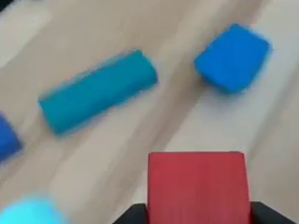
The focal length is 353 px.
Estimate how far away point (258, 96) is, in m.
0.220
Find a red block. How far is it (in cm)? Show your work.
Pixel: (197, 218)
Edge pixels: (147, 217), (250, 217)
Size in pixels = 250 - 147 = 103 px
Actual size ≈ 2.9 cm
Depth = focal length · actual size / size in pixels = 353 · 2.9 / 103 = 9.9 cm
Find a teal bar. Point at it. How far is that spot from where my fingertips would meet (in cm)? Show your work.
Where the fingertips would meet: at (195, 219), depth ≈ 10.9 cm
Teal bar: at (97, 90), depth ≈ 21.3 cm
Ahead = object depth - fingertip depth = 21.3 - 10.9 = 10.4 cm
Right of the fingertips ≈ -4.9 cm
Down from the fingertips ≈ -6.0 cm
Total distance = √(ahead² + right² + down²) = √(10.4² + (-4.9)² + (-6.0)²) = 13.0 cm
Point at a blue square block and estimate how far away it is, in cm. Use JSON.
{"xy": [232, 55], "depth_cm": 21.0}
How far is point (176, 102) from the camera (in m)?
0.222
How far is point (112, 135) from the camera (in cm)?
21.4
